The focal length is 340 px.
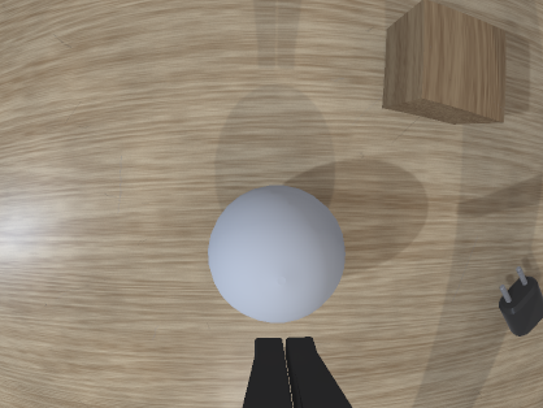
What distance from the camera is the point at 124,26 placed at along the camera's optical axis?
16.9cm

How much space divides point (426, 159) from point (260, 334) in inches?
6.05

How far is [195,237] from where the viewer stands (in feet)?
0.634

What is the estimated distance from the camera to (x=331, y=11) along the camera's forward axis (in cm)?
17.4

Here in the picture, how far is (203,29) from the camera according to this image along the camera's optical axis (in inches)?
6.79

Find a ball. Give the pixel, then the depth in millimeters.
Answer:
[277,254], 129 millimeters

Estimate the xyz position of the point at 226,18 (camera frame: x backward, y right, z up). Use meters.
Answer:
(-0.172, -0.024, 0.107)

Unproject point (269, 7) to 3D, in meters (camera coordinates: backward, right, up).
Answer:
(-0.172, 0.001, 0.114)

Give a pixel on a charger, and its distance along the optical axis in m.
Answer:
(522, 304), 0.188 m

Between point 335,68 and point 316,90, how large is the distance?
1.8 cm

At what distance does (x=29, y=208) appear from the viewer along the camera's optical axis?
0.605 feet

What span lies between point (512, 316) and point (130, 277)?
270 millimetres

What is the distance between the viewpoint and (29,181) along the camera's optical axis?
0.595 feet

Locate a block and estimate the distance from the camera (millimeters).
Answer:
(444,66), 133 millimeters

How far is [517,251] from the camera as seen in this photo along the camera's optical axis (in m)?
0.206

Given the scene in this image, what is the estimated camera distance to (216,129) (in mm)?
183
